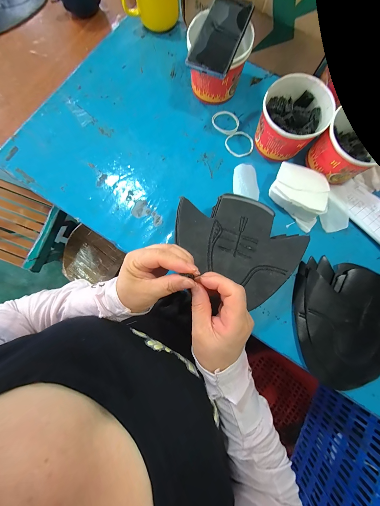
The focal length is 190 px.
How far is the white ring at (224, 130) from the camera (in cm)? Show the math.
Endpoints: (211, 122), (239, 122)
Real span ≈ 5.9 cm
Apparent span = 239 − 211 = 28 px
Distance = focal length × real span ÷ apparent span = 190 × 5.9 ÷ 28 = 40.0 cm
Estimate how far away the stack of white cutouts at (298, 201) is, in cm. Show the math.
Endpoints: (277, 173), (325, 211)
Real span ≈ 11.6 cm
Apparent span = √((325 − 277)² + (211 − 173)²) = 61 px
Distance = focal length × real span ÷ apparent span = 190 × 11.6 ÷ 61 = 36.1 cm
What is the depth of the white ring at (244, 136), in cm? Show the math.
Endpoints: (224, 144), (254, 144)
Real span ≈ 6.1 cm
Apparent span = 254 − 224 = 30 px
Distance = focal length × real span ÷ apparent span = 190 × 6.1 ÷ 30 = 38.6 cm
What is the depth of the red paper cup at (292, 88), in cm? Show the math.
Endpoints: (290, 73), (290, 159)
Real span ≈ 16.0 cm
Apparent span = 159 − 73 = 86 px
Distance = focal length × real span ÷ apparent span = 190 × 16.0 ÷ 86 = 35.3 cm
